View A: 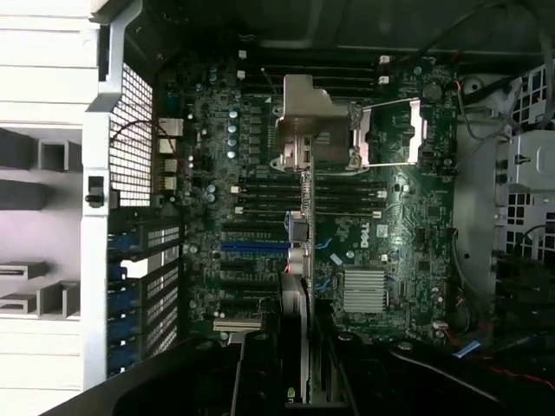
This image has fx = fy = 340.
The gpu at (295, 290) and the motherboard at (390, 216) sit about 24.1 cm from each other.
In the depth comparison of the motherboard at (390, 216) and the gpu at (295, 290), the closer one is the gpu.
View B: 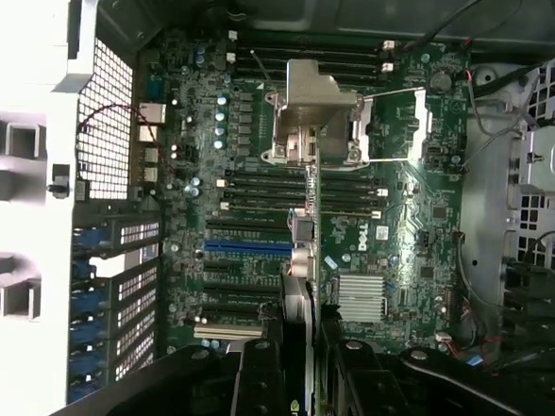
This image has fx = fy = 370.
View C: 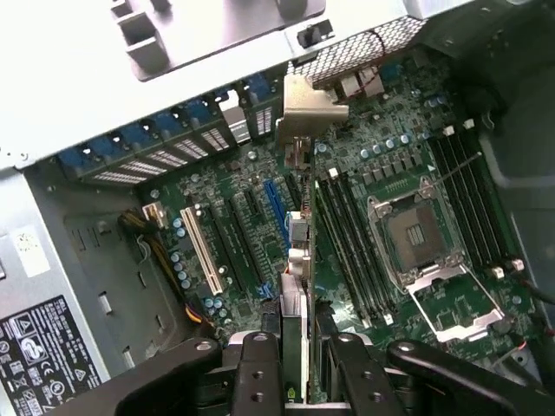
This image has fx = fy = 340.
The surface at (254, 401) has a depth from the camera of 7.3 cm.
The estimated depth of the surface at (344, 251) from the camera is 33.1 cm.
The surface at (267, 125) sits 28.9 cm from the camera.
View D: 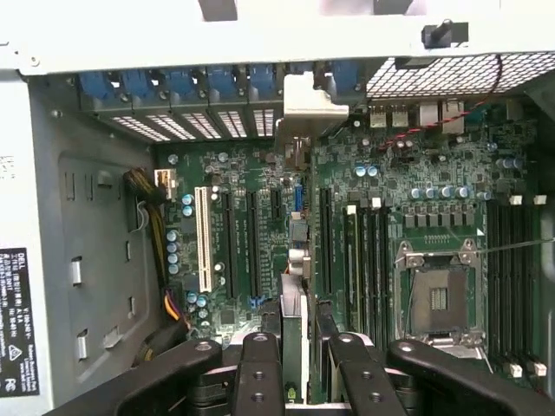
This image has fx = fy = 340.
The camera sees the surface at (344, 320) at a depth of 29.0 cm.
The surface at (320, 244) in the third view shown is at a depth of 33.2 cm.
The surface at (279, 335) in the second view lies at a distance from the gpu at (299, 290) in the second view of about 3.1 cm.
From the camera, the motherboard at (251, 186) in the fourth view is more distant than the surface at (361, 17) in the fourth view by 15.1 cm.
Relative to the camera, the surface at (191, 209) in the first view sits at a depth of 35.9 cm.
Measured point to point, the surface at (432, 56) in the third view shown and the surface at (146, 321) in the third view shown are 33.5 cm apart.
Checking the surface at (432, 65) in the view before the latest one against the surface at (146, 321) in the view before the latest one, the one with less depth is the surface at (146, 321) in the view before the latest one.
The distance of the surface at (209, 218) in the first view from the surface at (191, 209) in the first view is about 2.1 cm.
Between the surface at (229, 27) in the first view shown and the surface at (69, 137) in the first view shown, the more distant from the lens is the surface at (69, 137) in the first view shown.
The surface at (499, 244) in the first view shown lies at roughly 37.2 cm from the camera.
